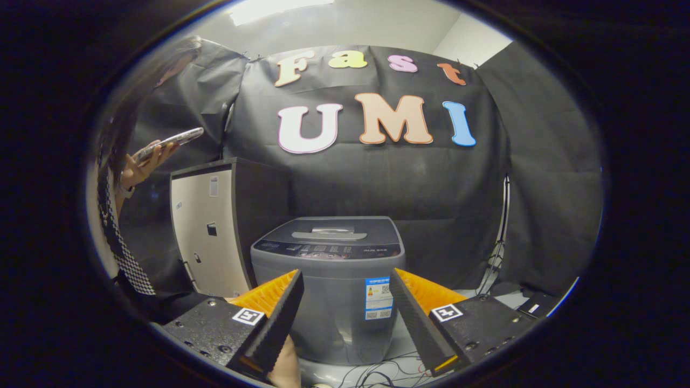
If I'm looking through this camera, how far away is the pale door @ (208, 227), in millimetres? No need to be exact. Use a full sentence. The camera's distance to the pale door @ (208, 227) comes out to 355 millimeters.
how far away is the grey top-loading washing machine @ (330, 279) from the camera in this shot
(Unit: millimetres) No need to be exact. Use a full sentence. Looking through the camera, the grey top-loading washing machine @ (330, 279) is about 281 millimeters away.
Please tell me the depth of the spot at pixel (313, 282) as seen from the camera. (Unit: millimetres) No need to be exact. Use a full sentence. The distance from the camera to the spot at pixel (313, 282) is 285 millimeters.
